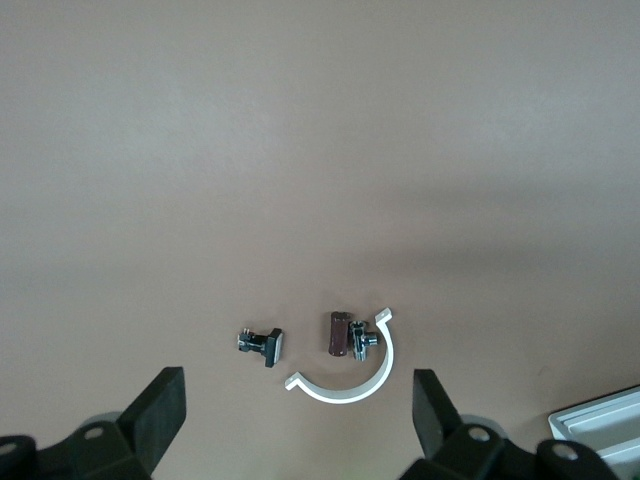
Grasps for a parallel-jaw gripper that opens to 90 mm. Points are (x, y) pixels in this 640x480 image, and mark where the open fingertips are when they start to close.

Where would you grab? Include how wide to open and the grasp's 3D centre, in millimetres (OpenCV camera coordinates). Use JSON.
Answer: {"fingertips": [[324, 320], [369, 354]], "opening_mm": 89, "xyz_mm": [37, 142, 591]}

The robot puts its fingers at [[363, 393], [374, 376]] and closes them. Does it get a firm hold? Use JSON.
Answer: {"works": false, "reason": "too_narrow"}

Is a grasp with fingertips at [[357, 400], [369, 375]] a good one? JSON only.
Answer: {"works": false, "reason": "slips"}

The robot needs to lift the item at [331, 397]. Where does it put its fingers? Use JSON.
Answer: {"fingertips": [[360, 369], [381, 395]]}

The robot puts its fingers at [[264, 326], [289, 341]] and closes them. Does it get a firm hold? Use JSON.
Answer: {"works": true}

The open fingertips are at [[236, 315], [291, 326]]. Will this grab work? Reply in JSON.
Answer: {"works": false, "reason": "misses"}

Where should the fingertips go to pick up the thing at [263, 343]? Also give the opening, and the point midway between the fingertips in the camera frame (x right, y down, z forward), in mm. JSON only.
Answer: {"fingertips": [[232, 344], [289, 340]], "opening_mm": 88, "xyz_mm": [-94, 149, 591]}

